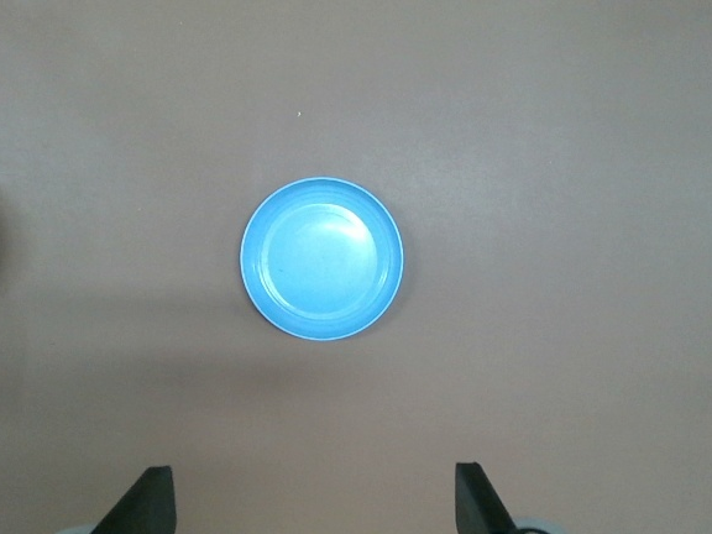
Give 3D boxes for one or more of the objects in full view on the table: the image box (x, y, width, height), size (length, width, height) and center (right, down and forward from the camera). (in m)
- blue plate: [240, 178, 163, 162]; [0.192, 0.191, 0.018]; [-0.042, -0.008, 0.593] m

